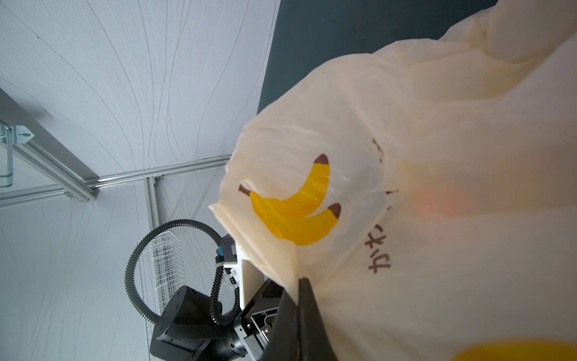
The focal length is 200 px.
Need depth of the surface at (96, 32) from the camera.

382 mm

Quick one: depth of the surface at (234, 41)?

497 mm

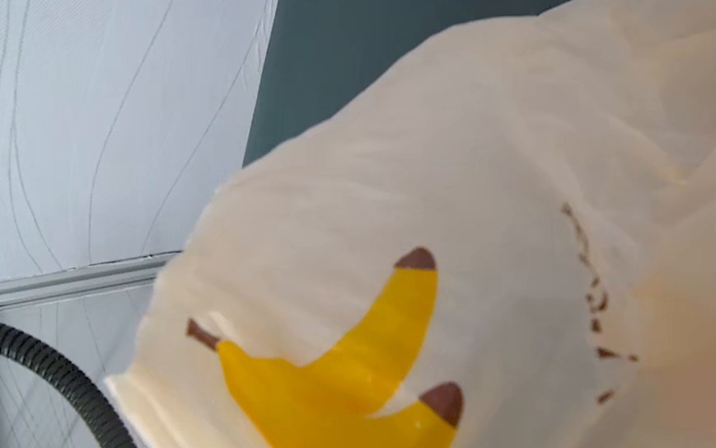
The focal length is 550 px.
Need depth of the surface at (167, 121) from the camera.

692 mm

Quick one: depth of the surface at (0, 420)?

724 mm

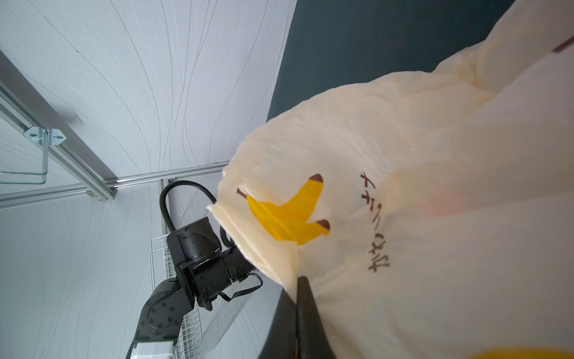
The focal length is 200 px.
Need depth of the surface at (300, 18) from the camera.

435 mm

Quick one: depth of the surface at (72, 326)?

584 mm

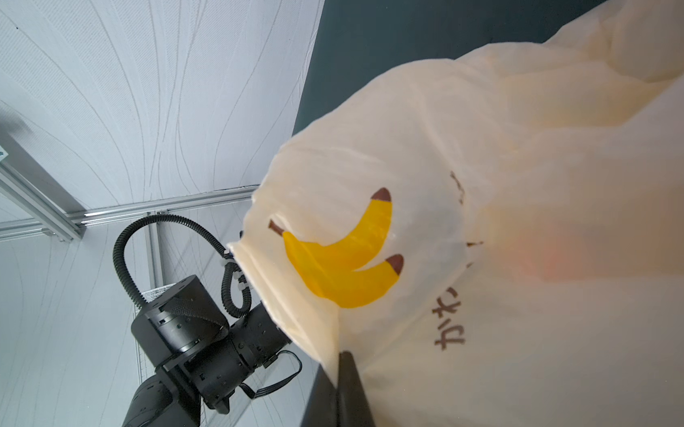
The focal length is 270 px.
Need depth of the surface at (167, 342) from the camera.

273 mm

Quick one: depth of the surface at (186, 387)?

274 mm

